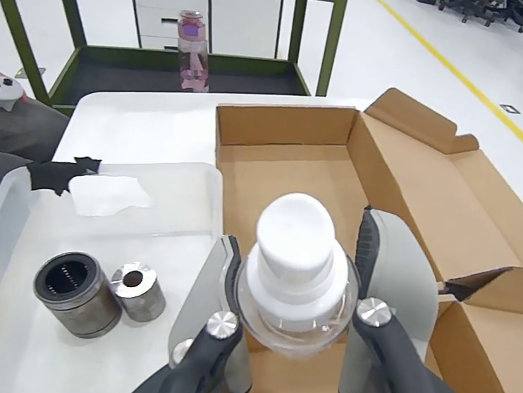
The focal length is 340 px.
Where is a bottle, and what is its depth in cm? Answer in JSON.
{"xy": [297, 283], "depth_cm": 8.6}
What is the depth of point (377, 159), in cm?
46.2
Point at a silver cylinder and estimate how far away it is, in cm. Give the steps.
Position in the image: (72, 276)
Opposite edges: (49, 260), (111, 327)
Size in the image = √((111 - 49)² + (327 - 260)²) = 91 px
True size ≈ 8.2 cm
Depth = focal length · true size / size in the image = 340 · 8.2 / 91 = 30.6 cm
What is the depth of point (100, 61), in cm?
97.5
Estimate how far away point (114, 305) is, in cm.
31.9
